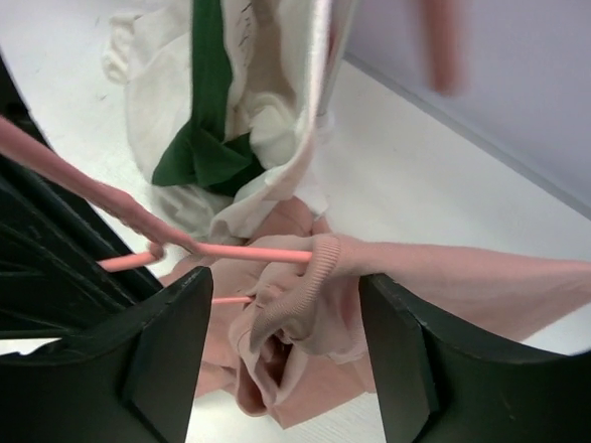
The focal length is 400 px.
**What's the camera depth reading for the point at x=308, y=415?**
43.2 centimetres.

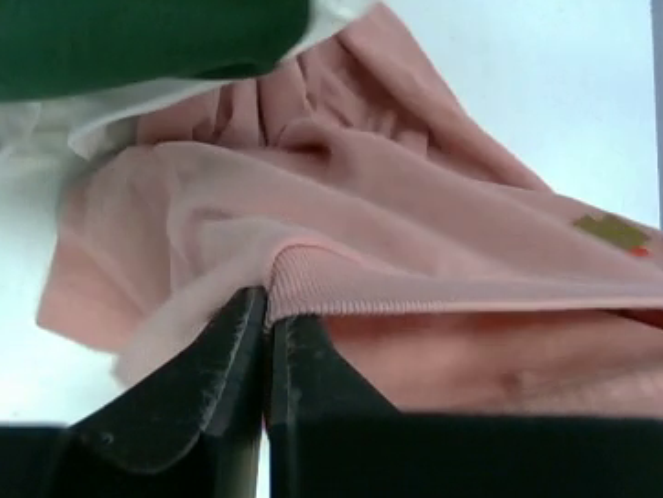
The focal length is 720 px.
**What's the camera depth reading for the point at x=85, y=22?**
17.3 centimetres.

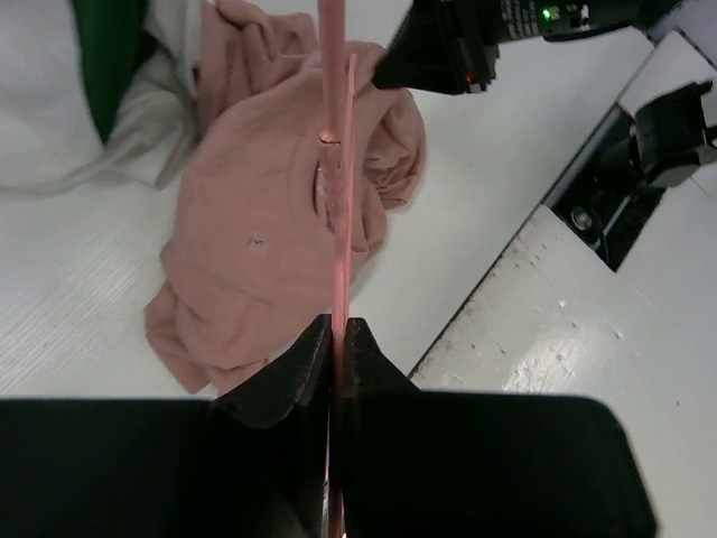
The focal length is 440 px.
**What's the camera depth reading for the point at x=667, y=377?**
52.6 centimetres.

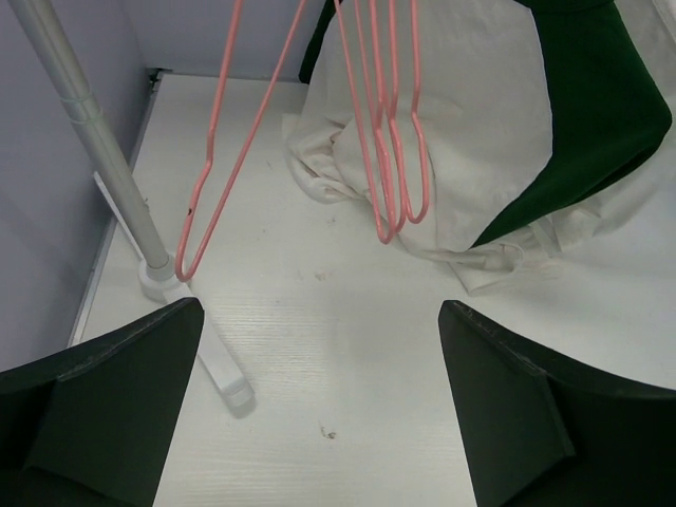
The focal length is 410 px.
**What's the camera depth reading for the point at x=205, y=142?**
62.7 centimetres.

